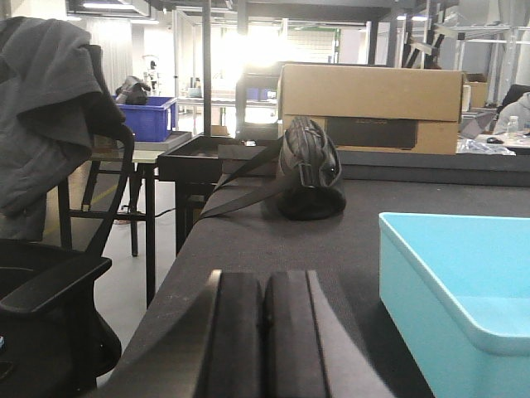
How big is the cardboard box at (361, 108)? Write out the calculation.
Physical size ≈ 44.0 cm
Endpoints: (279, 104), (459, 113)
Apparent size = sqrt((459 - 279)^2 + (113 - 104)^2) = 180 px
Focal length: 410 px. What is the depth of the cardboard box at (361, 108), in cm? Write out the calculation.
Depth = focal length * physical size / apparent size = 410 * 44.0 / 180 = 100.2 cm
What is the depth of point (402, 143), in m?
1.045
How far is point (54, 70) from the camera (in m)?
1.012
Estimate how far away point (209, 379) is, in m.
0.072
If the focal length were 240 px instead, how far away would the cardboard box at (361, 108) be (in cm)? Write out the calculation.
Depth = focal length * physical size / apparent size = 240 * 44.0 / 180 = 58.7 cm
